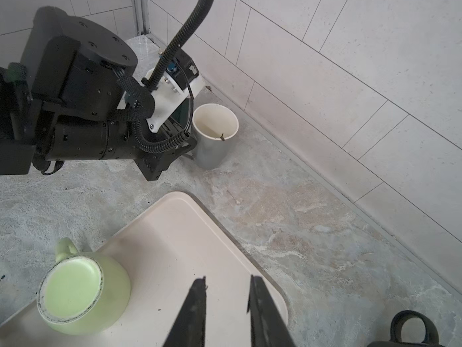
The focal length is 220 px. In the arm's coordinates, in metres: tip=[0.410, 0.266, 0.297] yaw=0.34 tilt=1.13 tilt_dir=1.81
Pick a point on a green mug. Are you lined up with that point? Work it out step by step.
Green mug: pixel (81, 292)
Where the gripper would land if lowered vertically: (185, 330)
Gap right in the image ≈ -0.111 m
Gap up in the image ≈ 0.024 m
Image right, in the arm's axes = (cos(yaw), sin(yaw)) = (cos(0.34), sin(0.34)) = (0.943, 0.333)
Image up, in the arm's axes = (-sin(yaw), cos(yaw)) = (-0.333, 0.943)
Move = gap right × image right + gap up × image up = -0.111 × (0.943, 0.333) + 0.024 × (-0.333, 0.943) = (-0.113, -0.014) m
Target = tip + move = (0.410, 0.266) + (-0.113, -0.014) = (0.297, 0.252) m
Distance to move = √((-0.113)² + (-0.014)²) = 0.114 m
Lined up (within 0.02 m)? 0.114 ≥ 0.02, so no
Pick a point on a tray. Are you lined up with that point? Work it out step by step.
Tray: pixel (196, 241)
Where the gripper would land if lowered vertically: (185, 330)
Gap right in the image ≈ 0.006 m
Gap up in the image ≈ 0.113 m
Image right, in the arm's axes = (cos(yaw), sin(yaw)) = (cos(0.34), sin(0.34)) = (0.943, 0.333)
Image up, in the arm's axes = (-sin(yaw), cos(yaw)) = (-0.333, 0.943)
Move = gap right × image right + gap up × image up = 0.006 × (0.943, 0.333) + 0.113 × (-0.333, 0.943) = (-0.032, 0.109) m
Target = tip + move = (0.410, 0.266) + (-0.032, 0.109) = (0.378, 0.375) m
Distance to move = √((-0.032)² + 0.109²) = 0.114 m
Lined up (within 0.02 m)? 0.114 ≥ 0.02, so no
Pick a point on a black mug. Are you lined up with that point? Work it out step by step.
Black mug: pixel (396, 329)
Where the gripper would land if lowered vertically: (185, 330)
Gap right in the image ≈ 0.324 m
Gap up in the image ≈ 0.000 m
Image right, in the arm's axes = (cos(yaw), sin(yaw)) = (cos(0.34), sin(0.34)) = (0.943, 0.333)
Image up, in the arm's axes = (-sin(yaw), cos(yaw)) = (-0.333, 0.943)
Move = gap right × image right + gap up × image up = 0.324 × (0.943, 0.333) + 0.000 × (-0.333, 0.943) = (0.306, 0.108) m
Target = tip + move = (0.410, 0.266) + (0.306, 0.108) = (0.716, 0.374) m
Distance to move = √(0.306² + 0.108²) = 0.324 m
Lined up (within 0.02 m)? 0.324 ≥ 0.02, so no
